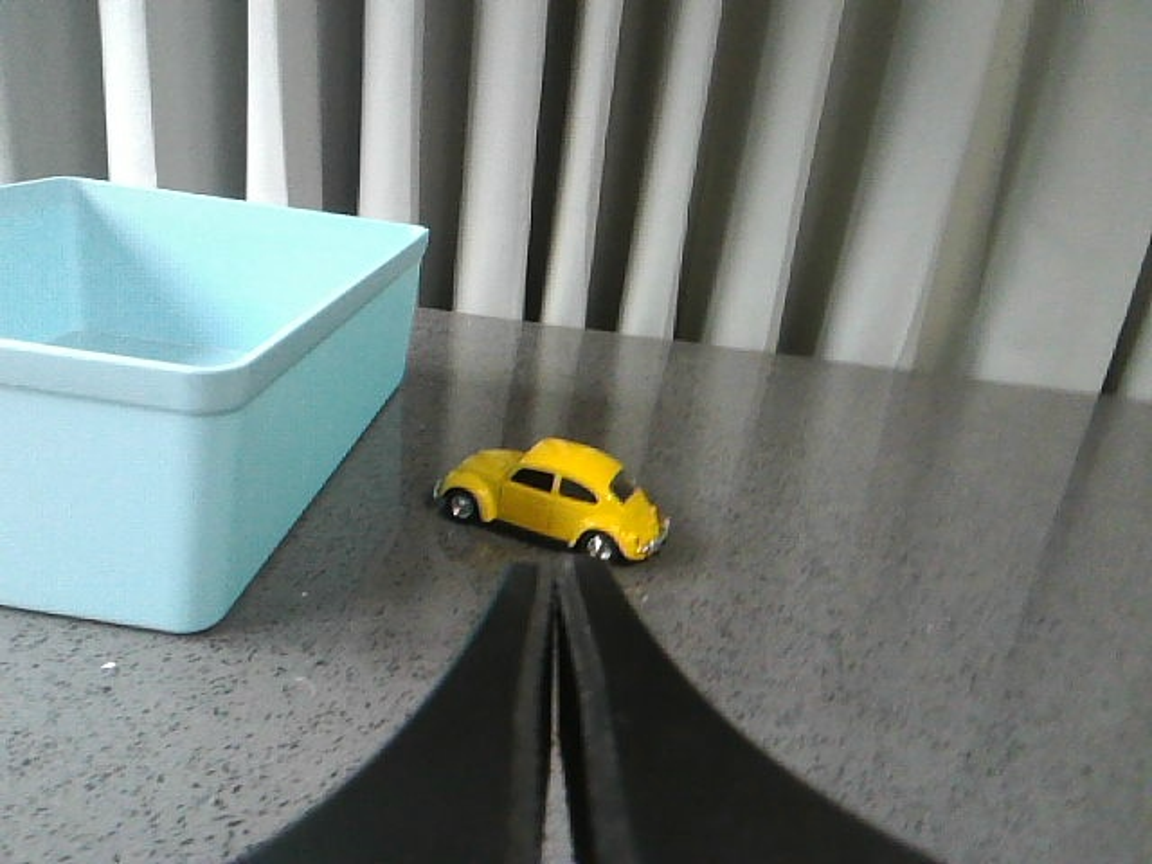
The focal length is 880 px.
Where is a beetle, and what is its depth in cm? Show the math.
Position in the image: (555, 499)
Edge pixels: (457, 464), (669, 522)
Span in the image = sqrt((669 - 457)^2 + (522 - 464)^2) = 220 px
Actual span: about 10.7 cm
Depth = focal length * actual span / span in the image = 880 * 10.7 / 220 = 42.8 cm
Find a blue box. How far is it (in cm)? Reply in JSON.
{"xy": [171, 386], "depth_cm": 27.3}
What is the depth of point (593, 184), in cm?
75.1
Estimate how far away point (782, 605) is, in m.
0.39
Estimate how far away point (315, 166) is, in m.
0.76
